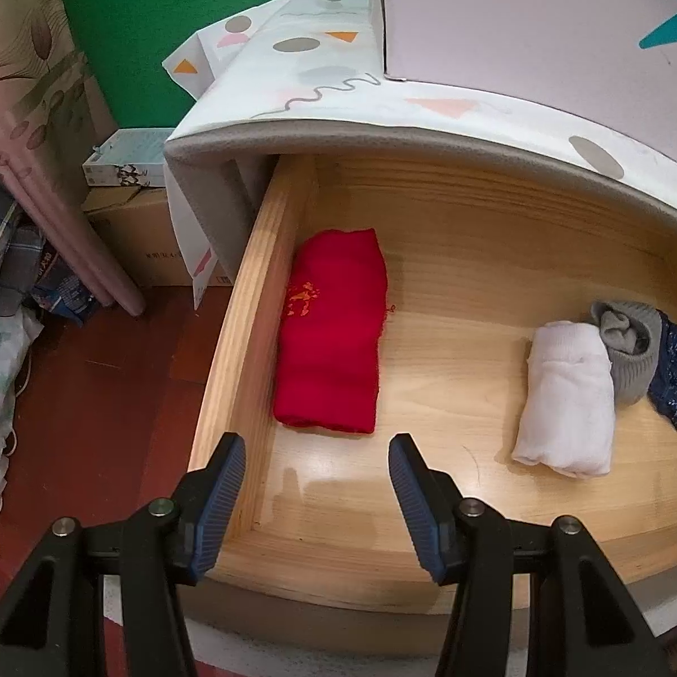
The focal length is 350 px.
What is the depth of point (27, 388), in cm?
62.5
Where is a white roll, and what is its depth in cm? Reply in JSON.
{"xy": [566, 403], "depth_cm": 16.0}
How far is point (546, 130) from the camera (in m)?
0.112
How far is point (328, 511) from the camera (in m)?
0.191
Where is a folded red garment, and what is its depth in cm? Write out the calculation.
Position in the image: (332, 335)
Edges: (281, 321), (381, 335)
Size in pixels = √((381 - 281)² + (335 - 321)²) = 101 px
Actual size ≈ 6.0 cm
Distance from the camera = focal length · actual size / size in pixels = 350 · 6.0 / 101 = 20.8 cm
